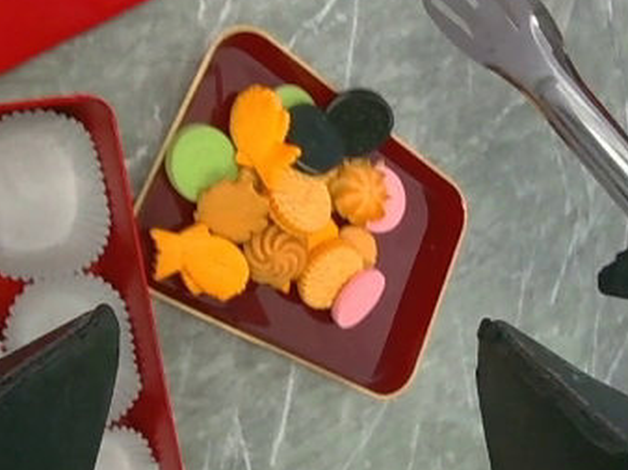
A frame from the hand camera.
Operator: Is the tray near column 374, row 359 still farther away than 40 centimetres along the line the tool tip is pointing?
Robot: no
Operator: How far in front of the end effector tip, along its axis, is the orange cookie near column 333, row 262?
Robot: 20.1 centimetres
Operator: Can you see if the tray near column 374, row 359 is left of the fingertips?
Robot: no
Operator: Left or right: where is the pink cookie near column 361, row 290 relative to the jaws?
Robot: right
